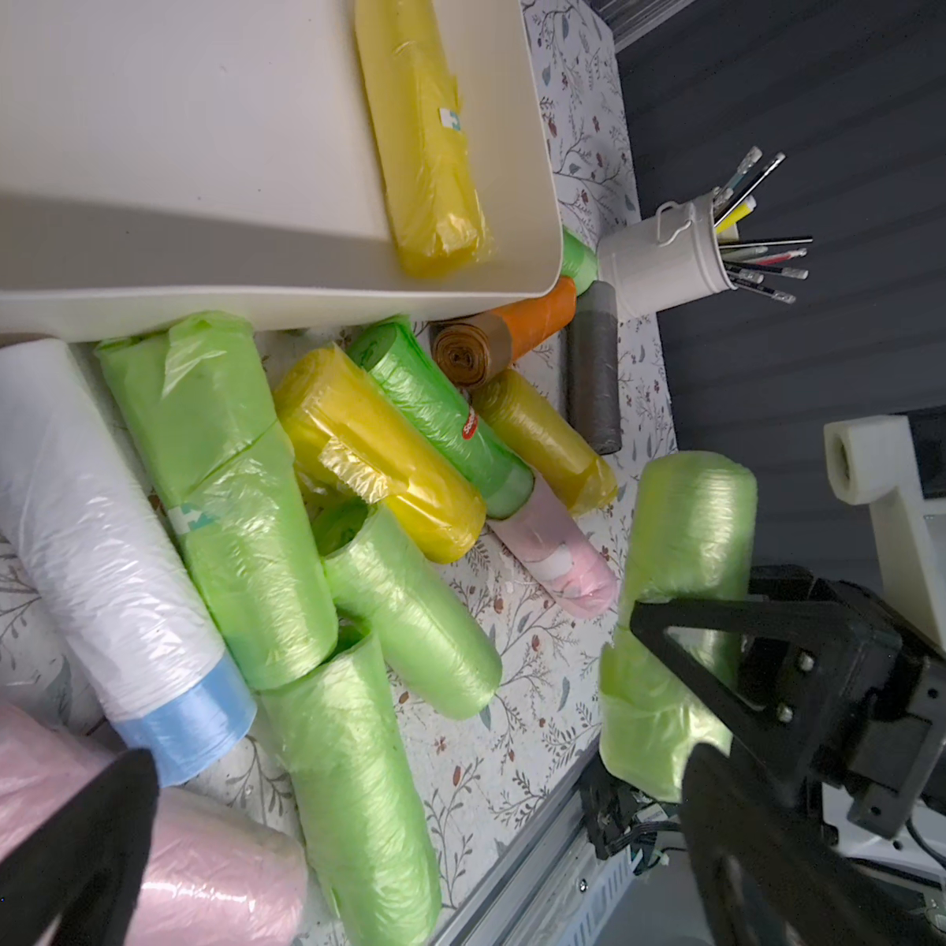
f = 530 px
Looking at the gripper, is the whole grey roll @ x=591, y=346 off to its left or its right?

right

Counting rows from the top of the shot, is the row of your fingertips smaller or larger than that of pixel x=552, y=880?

smaller

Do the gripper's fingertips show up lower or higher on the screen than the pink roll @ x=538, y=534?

lower

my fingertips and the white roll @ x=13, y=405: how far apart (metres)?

0.150

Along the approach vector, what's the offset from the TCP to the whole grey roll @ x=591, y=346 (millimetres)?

406

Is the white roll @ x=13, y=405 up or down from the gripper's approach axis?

up

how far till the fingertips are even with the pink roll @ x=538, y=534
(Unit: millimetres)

239

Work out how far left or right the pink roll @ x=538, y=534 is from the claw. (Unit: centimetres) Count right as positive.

8.4

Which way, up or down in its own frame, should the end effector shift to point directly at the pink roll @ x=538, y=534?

down

